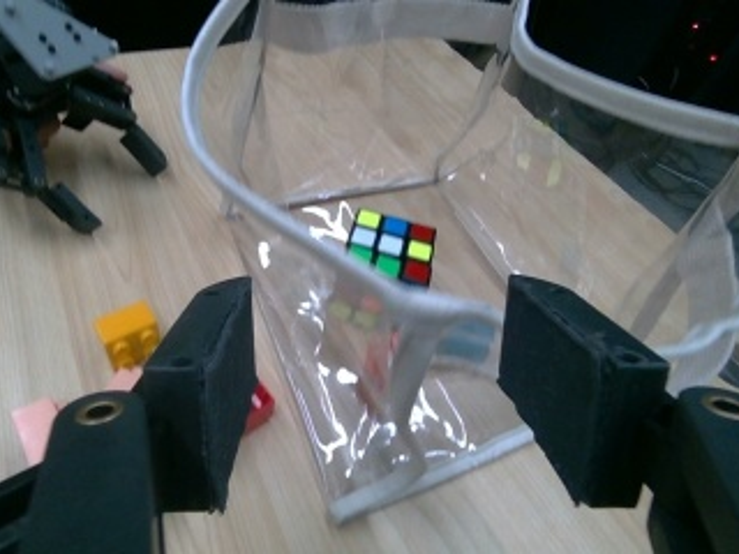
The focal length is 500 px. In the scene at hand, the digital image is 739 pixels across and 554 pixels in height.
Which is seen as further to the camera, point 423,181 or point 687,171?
point 687,171

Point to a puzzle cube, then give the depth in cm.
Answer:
(391, 245), 32.6 cm

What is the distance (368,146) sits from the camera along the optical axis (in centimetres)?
49.1

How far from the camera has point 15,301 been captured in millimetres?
308

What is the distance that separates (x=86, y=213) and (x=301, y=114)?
0.245 metres

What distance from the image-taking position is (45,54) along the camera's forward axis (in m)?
0.287

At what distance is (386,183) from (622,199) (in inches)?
9.60

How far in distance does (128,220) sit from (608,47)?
159.5 centimetres

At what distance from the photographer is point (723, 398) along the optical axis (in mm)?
69

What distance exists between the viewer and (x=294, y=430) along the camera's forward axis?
0.291 metres

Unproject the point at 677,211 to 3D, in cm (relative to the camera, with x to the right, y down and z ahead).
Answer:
(99.3, -21.3, 168.6)

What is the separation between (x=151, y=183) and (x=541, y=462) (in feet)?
1.164

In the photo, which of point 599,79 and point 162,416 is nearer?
point 162,416

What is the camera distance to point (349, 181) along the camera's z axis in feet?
1.486

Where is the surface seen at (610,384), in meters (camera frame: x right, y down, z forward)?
(0.033, 0.015, 0.072)

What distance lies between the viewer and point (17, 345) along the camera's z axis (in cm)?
28.9

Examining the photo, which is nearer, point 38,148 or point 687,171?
point 38,148

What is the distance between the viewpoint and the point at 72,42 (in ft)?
0.985
